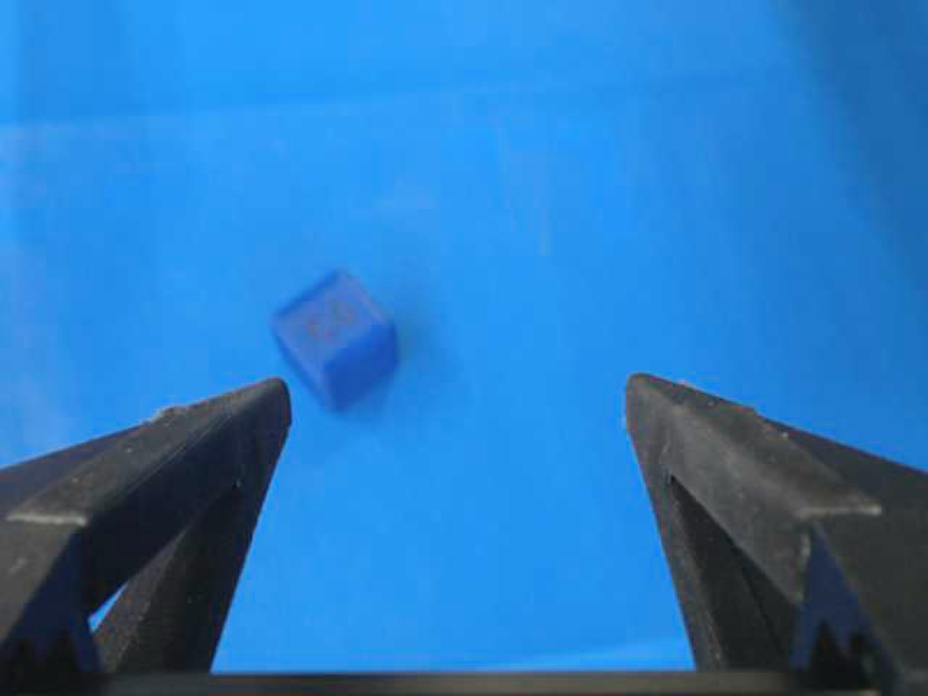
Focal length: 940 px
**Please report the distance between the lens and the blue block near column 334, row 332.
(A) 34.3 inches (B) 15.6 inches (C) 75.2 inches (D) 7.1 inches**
B

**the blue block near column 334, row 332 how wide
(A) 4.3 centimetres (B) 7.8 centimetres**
A

